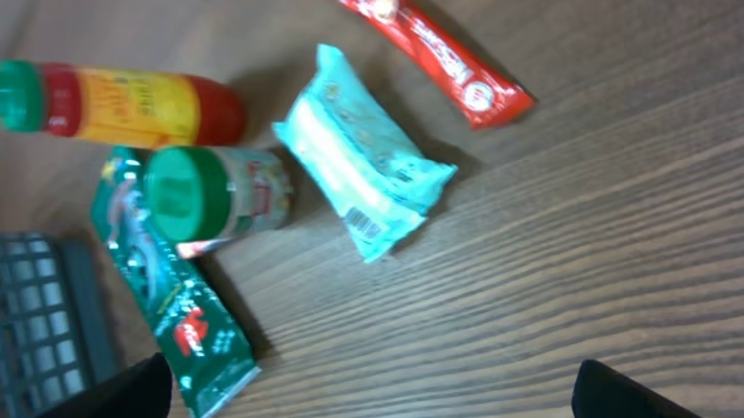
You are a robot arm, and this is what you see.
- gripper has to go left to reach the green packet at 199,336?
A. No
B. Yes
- B
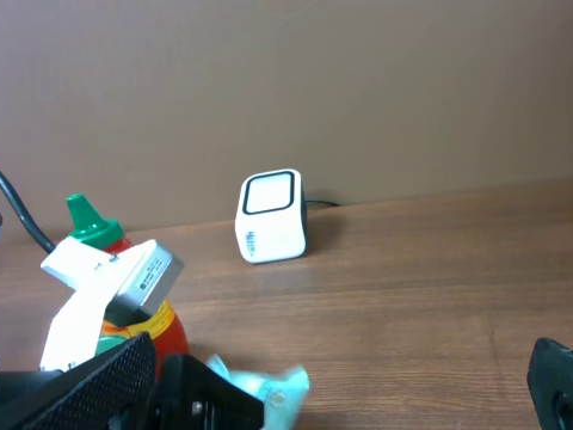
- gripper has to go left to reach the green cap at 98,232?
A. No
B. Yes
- B
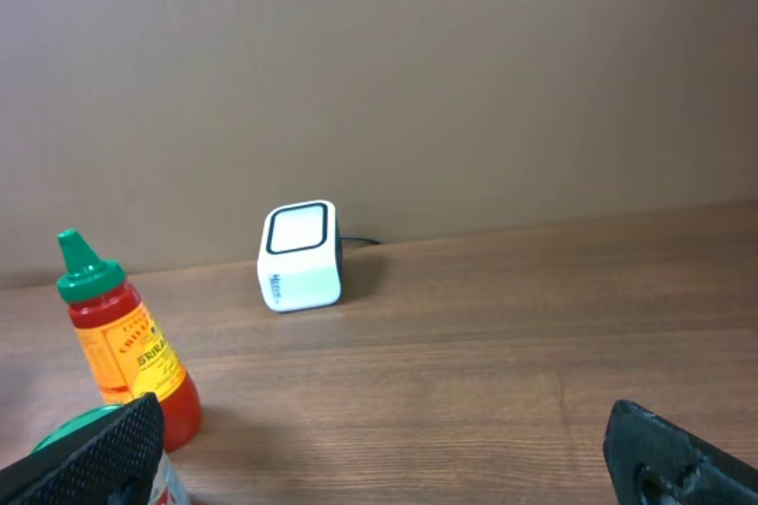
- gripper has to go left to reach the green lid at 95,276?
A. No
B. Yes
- B
